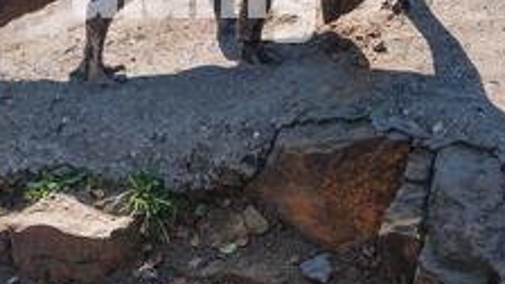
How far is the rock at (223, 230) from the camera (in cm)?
442.2
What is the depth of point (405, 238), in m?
3.998
